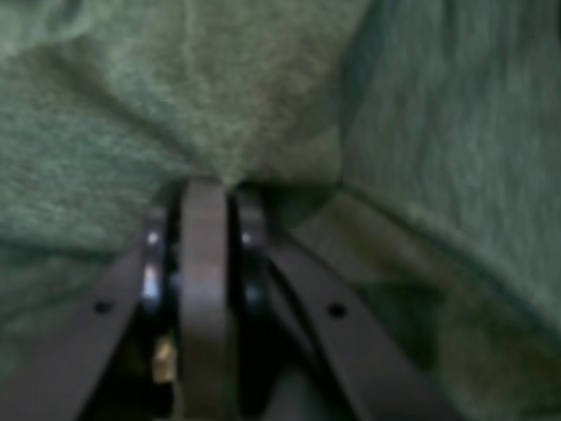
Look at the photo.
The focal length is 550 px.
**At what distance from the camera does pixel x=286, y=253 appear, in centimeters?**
9.8

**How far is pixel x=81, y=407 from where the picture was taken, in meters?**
0.061

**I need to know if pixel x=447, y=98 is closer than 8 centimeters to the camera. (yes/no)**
No

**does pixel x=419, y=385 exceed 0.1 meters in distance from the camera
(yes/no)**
No

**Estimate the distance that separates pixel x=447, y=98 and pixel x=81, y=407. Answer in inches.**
5.1

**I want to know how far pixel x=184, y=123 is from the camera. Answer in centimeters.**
12.9

